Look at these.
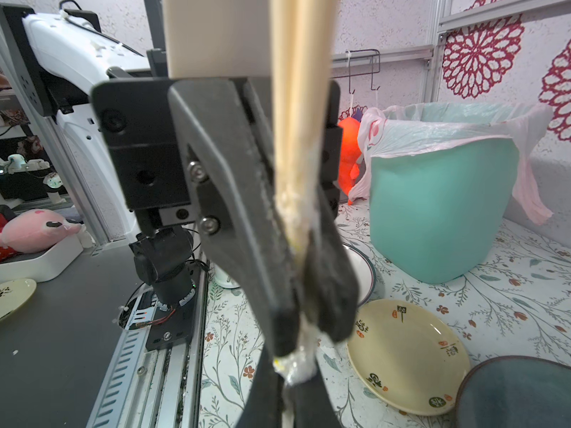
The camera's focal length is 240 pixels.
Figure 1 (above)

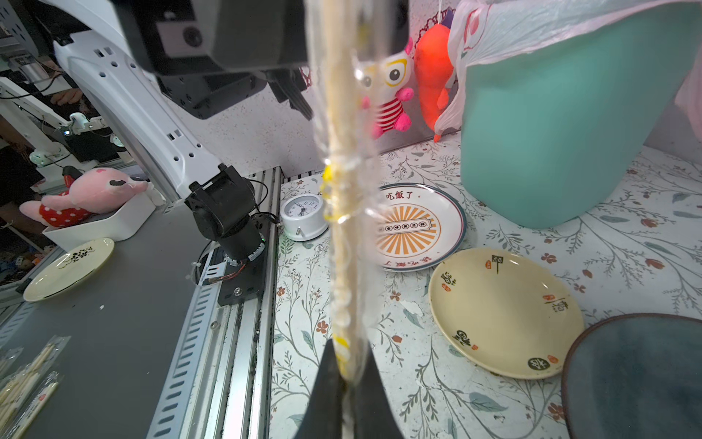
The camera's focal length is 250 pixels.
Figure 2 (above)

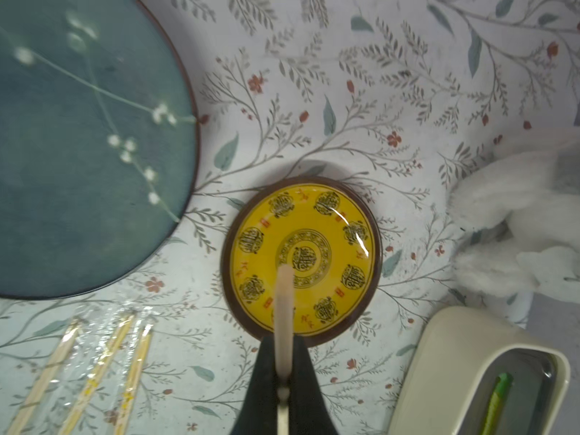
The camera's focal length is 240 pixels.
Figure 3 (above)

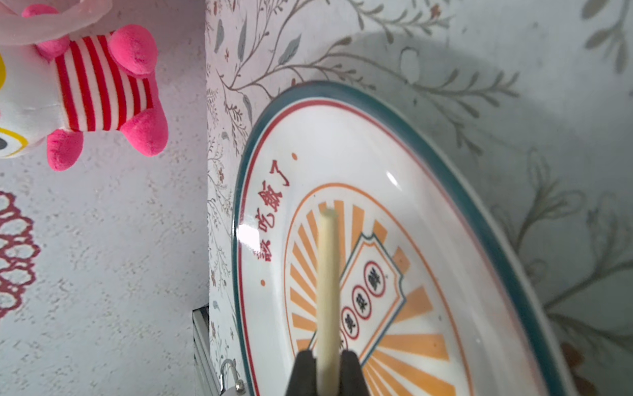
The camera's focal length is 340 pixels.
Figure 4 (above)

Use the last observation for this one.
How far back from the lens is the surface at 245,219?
roughly 0.211 meters

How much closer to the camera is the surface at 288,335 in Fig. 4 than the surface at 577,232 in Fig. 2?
0.145 meters

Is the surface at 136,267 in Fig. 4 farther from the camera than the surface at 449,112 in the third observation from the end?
yes

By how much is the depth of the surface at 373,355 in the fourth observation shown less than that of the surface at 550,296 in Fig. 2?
0.146 meters

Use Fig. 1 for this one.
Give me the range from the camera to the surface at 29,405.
roughly 0.336 meters

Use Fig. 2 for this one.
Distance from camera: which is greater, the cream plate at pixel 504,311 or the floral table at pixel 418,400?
the cream plate

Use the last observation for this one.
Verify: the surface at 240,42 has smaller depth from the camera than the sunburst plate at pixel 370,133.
no

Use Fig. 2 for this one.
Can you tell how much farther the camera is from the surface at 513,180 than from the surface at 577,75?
roughly 0.113 meters

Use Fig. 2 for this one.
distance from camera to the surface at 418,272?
roughly 0.353 meters

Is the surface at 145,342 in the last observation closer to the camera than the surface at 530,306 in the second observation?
no

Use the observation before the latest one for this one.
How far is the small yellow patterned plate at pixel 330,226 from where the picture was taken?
roughly 0.239 meters

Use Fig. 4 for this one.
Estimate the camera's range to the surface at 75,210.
roughly 0.411 meters

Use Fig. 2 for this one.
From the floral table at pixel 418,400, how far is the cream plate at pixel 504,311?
roughly 0.138 meters

